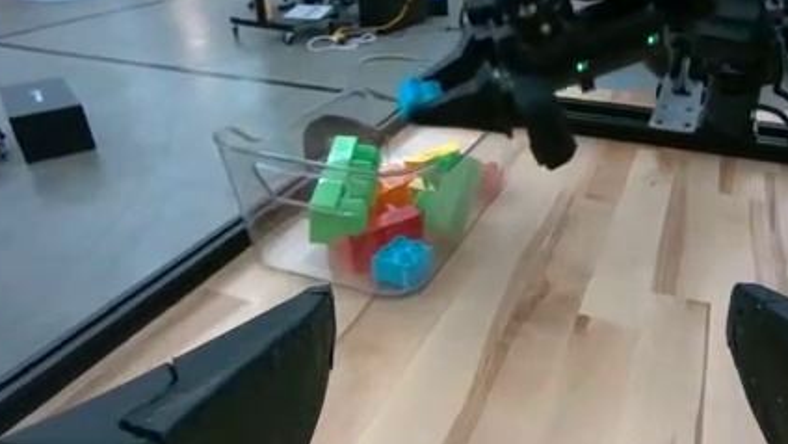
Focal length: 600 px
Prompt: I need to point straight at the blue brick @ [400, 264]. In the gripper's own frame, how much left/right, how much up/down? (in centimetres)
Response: left 7.0 cm; down 13.1 cm

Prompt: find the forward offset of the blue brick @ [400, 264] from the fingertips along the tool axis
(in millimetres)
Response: 292 mm

